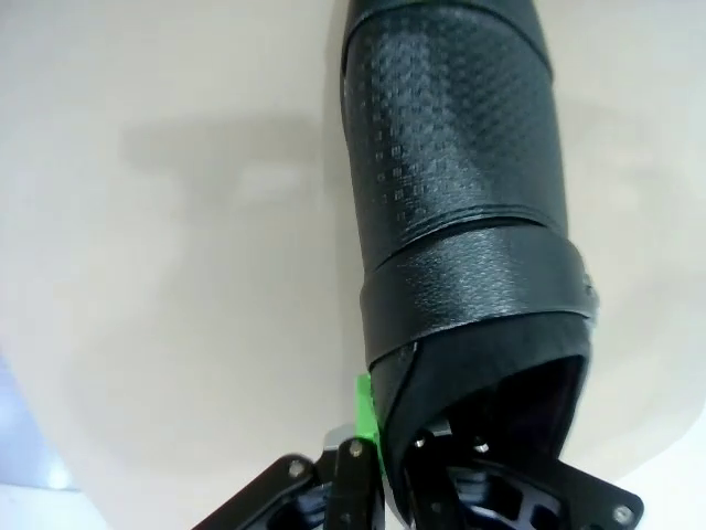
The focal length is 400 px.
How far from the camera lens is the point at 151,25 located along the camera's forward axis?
0.12m

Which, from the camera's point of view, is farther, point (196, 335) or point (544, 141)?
point (196, 335)

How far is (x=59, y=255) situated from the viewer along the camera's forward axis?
142mm

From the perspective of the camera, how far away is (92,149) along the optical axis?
0.428 feet

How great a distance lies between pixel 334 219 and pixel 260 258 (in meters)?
0.04

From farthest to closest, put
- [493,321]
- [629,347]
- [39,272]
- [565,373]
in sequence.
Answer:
[629,347], [39,272], [565,373], [493,321]

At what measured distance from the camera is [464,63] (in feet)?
0.32

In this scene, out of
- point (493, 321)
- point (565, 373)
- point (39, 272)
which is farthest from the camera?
point (39, 272)

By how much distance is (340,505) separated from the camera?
0.266 ft

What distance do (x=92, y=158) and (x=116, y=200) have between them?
0.02 m

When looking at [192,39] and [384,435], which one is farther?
[192,39]

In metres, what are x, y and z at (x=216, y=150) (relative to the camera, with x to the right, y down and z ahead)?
(-0.057, -0.053, 0.144)

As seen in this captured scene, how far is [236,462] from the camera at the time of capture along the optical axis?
203 mm

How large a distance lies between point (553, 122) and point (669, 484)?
569 mm

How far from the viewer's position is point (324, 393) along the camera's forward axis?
0.20 meters

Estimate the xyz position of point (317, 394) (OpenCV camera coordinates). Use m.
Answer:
(-0.022, 0.054, 0.196)

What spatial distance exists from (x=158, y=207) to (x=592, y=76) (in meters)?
0.22

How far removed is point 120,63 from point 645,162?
27.5 cm

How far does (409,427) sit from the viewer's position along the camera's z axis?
9.6 cm

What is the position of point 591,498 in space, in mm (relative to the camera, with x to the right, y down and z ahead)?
(52, 48, 71)

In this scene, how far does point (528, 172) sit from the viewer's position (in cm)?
9.9

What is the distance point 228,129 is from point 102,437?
6.97 inches
